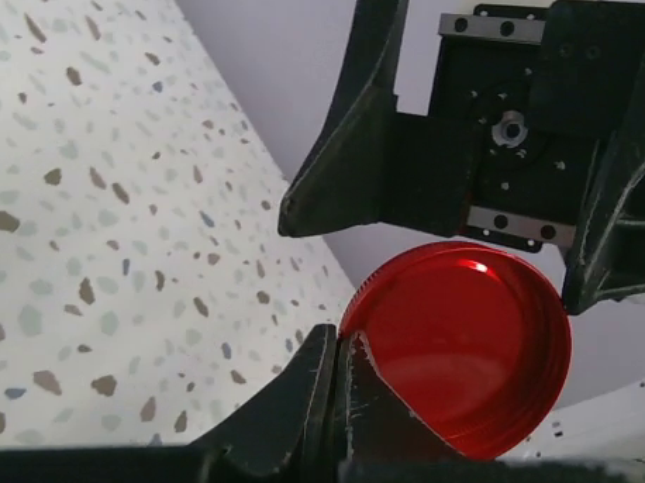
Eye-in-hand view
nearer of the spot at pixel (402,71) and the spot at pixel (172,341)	spot at pixel (172,341)
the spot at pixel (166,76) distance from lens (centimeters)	61.9
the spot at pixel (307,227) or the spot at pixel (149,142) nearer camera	spot at pixel (307,227)
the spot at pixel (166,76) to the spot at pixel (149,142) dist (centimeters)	11.4
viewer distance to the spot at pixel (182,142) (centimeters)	58.8
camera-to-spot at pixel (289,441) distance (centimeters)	7.8
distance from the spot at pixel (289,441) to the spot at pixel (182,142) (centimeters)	54.5
